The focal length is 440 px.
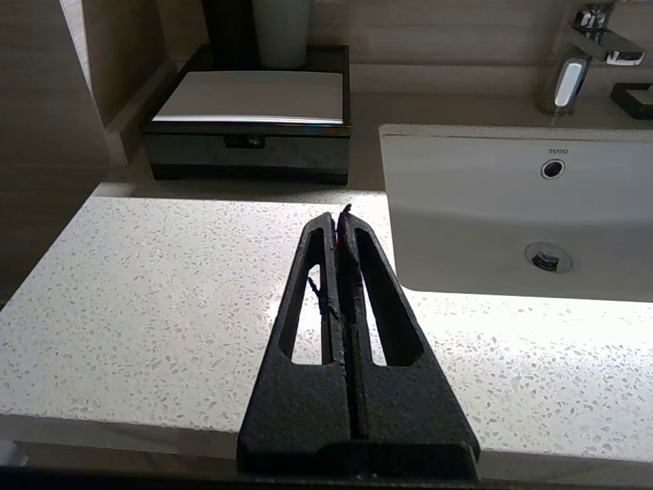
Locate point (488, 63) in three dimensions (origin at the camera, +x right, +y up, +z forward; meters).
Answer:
(0.238, 0.268, 0.685)

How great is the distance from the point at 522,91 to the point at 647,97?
152mm

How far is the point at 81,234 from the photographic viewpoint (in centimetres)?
40.4

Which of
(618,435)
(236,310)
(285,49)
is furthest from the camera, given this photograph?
(285,49)

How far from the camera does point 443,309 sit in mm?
334

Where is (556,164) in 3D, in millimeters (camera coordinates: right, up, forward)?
(305, 108, 623)

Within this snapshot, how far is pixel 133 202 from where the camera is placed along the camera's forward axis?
0.437 meters

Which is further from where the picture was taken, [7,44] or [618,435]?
[7,44]

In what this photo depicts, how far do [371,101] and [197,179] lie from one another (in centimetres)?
29.1

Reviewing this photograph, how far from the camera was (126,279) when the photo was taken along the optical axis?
36.0 cm

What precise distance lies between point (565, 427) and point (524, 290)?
0.918ft

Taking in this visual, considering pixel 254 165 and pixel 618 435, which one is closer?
pixel 618 435

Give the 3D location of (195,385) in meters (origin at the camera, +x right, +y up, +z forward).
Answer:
(-0.086, -0.092, 0.289)

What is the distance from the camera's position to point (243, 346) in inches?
12.21

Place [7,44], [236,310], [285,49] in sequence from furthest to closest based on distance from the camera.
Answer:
[285,49], [7,44], [236,310]

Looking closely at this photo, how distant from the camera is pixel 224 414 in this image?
274mm

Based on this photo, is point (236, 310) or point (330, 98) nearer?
point (236, 310)

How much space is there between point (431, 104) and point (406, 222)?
0.171 meters

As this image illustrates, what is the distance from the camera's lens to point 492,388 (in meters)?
0.287

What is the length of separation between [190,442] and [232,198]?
248 mm

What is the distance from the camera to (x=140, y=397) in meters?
0.283

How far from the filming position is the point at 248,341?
313mm

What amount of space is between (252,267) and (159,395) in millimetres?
126
